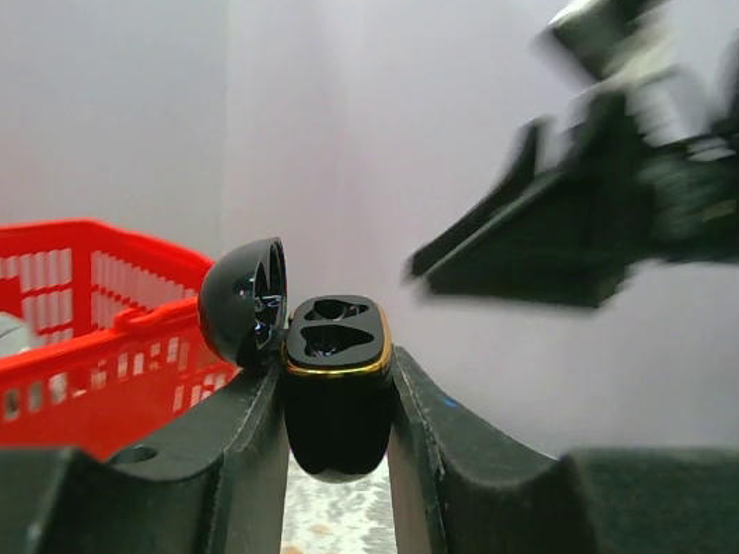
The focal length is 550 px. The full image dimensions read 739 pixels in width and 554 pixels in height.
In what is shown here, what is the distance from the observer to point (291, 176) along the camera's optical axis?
883 mm

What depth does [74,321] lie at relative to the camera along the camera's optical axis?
66.2cm

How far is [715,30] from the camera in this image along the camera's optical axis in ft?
1.95

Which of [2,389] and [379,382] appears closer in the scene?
[379,382]

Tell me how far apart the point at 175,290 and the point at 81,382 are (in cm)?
20.5

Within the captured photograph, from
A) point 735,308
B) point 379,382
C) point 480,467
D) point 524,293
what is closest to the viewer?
point 480,467

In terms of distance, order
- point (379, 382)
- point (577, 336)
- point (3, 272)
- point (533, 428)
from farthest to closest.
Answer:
1. point (533, 428)
2. point (577, 336)
3. point (3, 272)
4. point (379, 382)

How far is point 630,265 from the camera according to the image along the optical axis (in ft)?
0.86

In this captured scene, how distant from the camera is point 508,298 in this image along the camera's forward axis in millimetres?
259

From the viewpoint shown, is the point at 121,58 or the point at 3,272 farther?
the point at 121,58

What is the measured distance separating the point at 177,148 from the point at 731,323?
79.2 centimetres

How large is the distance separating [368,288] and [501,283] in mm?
600

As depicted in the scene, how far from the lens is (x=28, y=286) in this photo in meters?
0.61

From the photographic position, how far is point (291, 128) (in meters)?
0.86

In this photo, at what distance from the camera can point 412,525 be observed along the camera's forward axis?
77 mm

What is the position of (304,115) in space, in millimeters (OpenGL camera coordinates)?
(-101, 250, -851)

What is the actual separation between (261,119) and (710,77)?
0.61 meters

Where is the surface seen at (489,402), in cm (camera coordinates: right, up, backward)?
(17.2, -18.1, -79.5)

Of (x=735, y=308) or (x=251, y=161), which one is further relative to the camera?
(x=251, y=161)

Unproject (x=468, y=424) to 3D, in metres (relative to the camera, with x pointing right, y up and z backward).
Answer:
(0.016, -0.024, -0.090)

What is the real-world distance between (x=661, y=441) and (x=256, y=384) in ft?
2.42

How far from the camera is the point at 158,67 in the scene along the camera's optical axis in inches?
31.13

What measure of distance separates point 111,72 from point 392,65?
383mm
